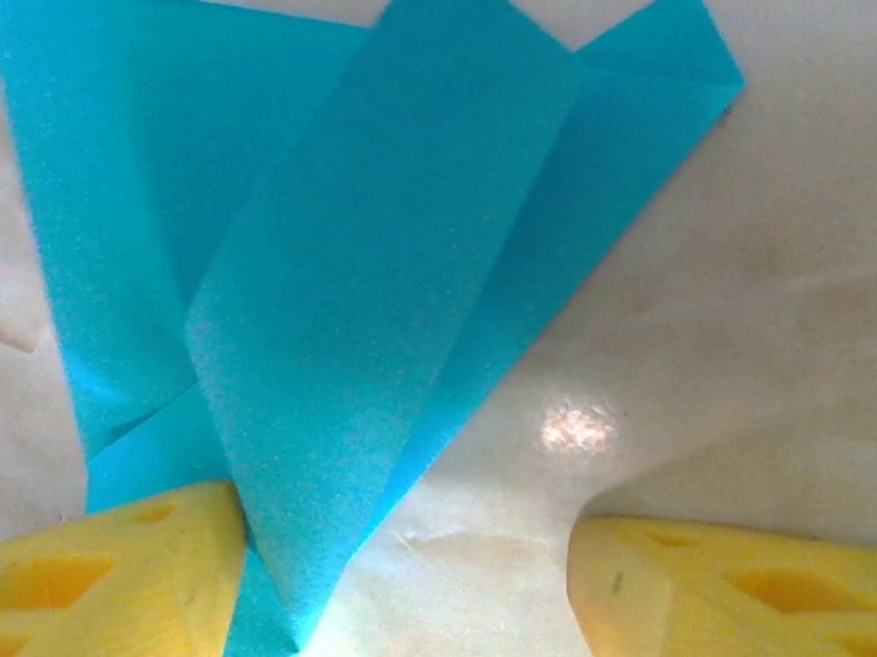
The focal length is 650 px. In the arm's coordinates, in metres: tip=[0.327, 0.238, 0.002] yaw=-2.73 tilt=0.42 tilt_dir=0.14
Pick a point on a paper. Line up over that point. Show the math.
Paper: at (309, 229)
Spot straight below the gripper: (455, 513)
Offset right in the picture ≈ -0.013 m
Offset up in the picture ≈ 0.044 m
Picture right, in the arm's axes = (cos(yaw), sin(yaw)) = (cos(-2.73), sin(-2.73)) = (-0.916, -0.400)
Picture up, in the arm's axes = (-sin(yaw), cos(yaw)) = (0.400, -0.916)
Move = offset right × picture right + offset up × picture up = -0.013 × (-0.916, -0.400) + 0.044 × (0.400, -0.916) = (0.030, -0.035) m
New position = tip + move = (0.327, 0.238) + (0.030, -0.035) = (0.357, 0.203) m
Distance to move = √(0.030² + (-0.035)²) = 0.046 m
Lined up before the move (within 0.02 m)? 0.046 ≥ 0.02, so no
